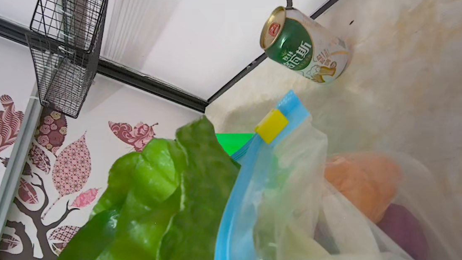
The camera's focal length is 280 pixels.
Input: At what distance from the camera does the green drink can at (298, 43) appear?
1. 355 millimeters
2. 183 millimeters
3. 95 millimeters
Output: 1.
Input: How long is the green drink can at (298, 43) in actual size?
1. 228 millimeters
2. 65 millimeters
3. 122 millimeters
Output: 3.
